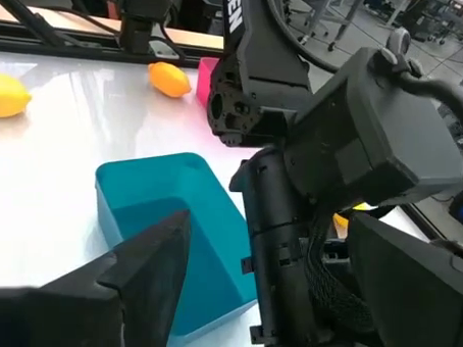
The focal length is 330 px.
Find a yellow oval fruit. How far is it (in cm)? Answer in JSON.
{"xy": [168, 78], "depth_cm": 55.3}
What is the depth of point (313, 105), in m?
0.172
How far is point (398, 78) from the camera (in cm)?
14.9
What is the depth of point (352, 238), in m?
0.103
